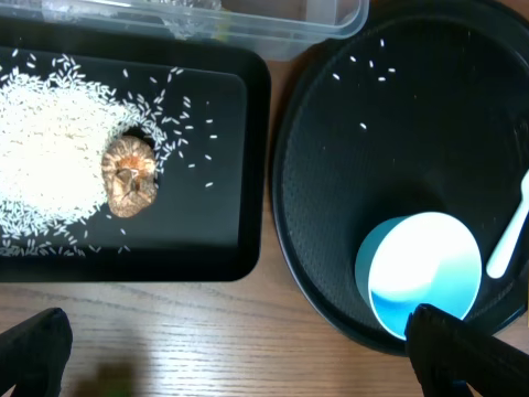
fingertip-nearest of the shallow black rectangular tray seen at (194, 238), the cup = shallow black rectangular tray
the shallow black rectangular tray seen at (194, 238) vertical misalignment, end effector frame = 10.2 cm down
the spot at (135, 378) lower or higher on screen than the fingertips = lower
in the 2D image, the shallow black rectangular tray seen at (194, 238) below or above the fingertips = above
